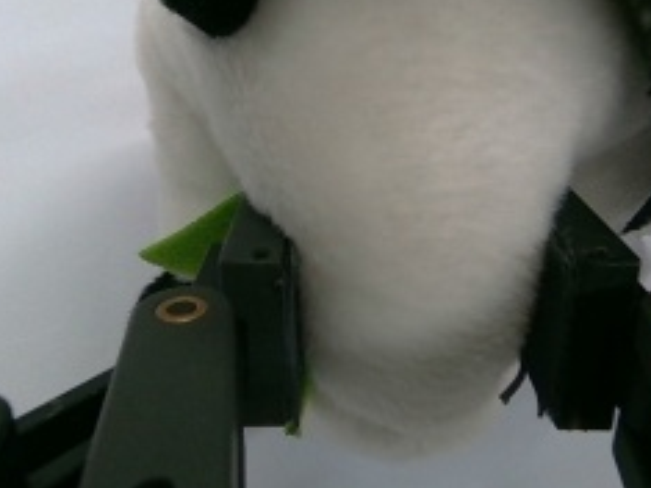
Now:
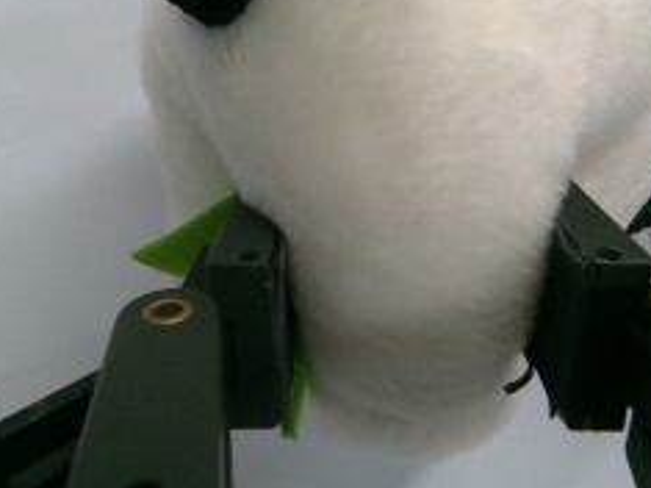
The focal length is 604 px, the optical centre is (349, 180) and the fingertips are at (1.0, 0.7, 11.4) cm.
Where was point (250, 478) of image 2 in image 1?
[259, 479]
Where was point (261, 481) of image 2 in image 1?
[270, 483]
